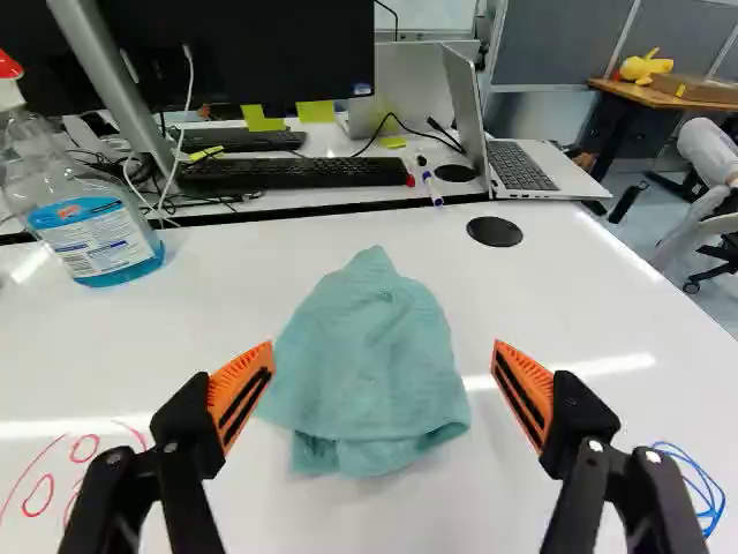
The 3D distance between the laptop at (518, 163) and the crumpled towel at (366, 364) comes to 60.5 cm.
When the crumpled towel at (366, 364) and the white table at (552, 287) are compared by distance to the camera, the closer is the crumpled towel.
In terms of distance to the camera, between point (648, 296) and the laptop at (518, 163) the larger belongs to the laptop at (518, 163).
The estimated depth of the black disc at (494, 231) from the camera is 45.9 cm.
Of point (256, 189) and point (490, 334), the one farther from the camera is point (256, 189).
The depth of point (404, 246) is 43.5 cm.
